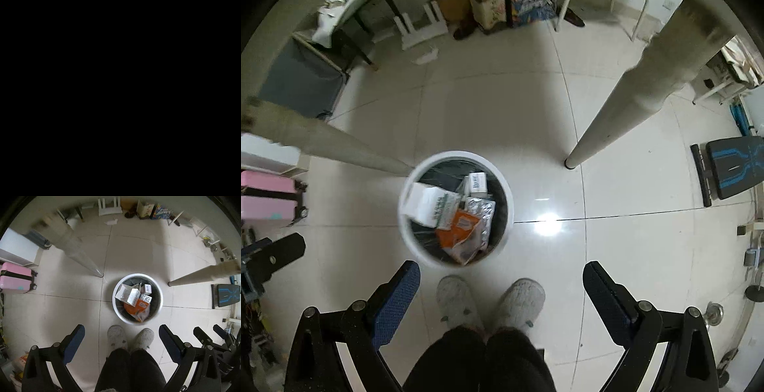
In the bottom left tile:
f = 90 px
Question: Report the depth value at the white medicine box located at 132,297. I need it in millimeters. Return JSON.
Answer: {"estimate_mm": 393}

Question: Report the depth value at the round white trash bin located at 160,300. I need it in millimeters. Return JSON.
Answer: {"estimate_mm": 430}

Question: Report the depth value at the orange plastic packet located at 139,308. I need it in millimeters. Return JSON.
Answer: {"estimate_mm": 436}

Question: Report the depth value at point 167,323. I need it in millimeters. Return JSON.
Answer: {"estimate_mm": 690}

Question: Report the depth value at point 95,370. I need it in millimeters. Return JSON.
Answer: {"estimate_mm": 665}

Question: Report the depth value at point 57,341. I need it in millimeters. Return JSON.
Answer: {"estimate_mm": 654}

